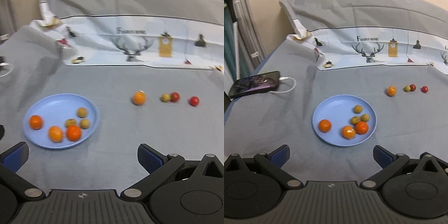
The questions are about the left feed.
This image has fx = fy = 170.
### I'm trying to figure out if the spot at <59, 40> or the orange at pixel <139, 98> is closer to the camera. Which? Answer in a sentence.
Depth-wise, of the spot at <59, 40> and the orange at pixel <139, 98>, the nearer is the orange at pixel <139, 98>.

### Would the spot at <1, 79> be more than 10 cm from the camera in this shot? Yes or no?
yes

